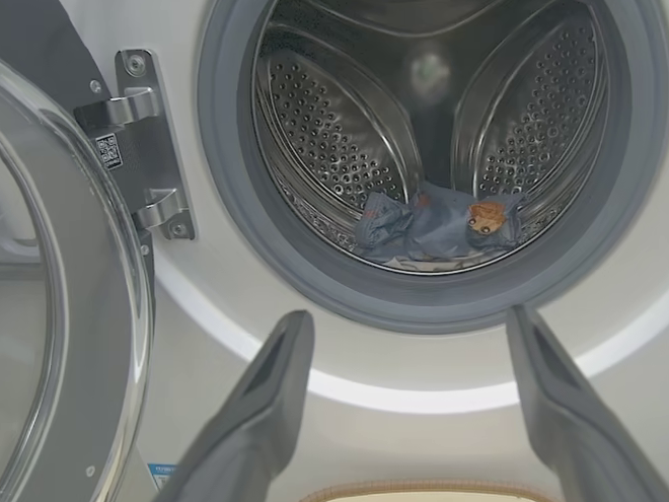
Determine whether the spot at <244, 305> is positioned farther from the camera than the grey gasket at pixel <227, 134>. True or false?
True
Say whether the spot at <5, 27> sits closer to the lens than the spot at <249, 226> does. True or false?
True
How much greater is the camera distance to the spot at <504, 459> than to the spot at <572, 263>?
0.120 m
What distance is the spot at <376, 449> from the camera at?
0.475 m
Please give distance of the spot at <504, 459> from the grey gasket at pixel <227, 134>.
0.390 m
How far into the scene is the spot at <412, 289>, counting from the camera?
0.396 m
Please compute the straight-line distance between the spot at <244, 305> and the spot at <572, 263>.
0.253 m
